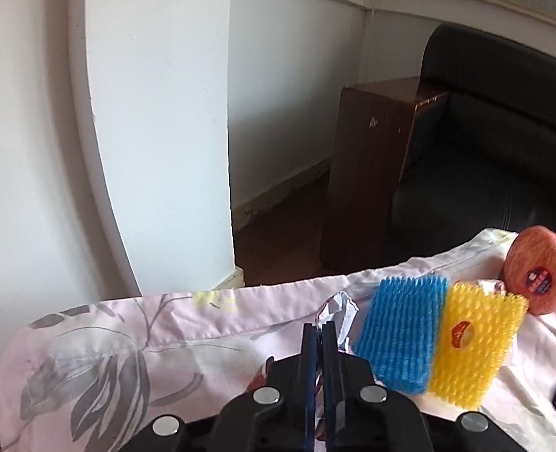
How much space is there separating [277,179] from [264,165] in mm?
120

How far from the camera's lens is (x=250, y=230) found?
119.4 cm

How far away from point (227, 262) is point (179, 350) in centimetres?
61.4

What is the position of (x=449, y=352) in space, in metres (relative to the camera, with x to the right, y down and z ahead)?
(0.107, 0.079, 0.172)

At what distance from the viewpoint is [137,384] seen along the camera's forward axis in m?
0.179

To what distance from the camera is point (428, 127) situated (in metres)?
0.781

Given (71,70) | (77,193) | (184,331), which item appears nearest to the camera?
(184,331)

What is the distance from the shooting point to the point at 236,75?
896mm

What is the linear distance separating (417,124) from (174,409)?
2.334 feet

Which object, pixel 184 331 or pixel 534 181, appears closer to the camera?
pixel 184 331

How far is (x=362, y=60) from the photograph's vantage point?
1380 millimetres

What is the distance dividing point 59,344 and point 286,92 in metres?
1.100

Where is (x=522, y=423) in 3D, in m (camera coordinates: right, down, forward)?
(0.170, 0.140, 0.148)

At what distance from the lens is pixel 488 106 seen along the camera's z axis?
88.1 cm

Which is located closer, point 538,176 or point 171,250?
point 171,250

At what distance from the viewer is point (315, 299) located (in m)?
0.235

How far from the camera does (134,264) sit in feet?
1.867

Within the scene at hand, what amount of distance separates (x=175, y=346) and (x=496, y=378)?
236 mm

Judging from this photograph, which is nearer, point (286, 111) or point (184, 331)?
point (184, 331)

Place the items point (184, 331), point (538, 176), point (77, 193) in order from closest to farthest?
point (184, 331) → point (77, 193) → point (538, 176)

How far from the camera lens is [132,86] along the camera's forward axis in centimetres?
43.2

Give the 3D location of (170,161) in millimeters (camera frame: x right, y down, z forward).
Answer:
(-195, -117, 556)

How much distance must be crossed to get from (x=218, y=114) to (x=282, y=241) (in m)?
0.623
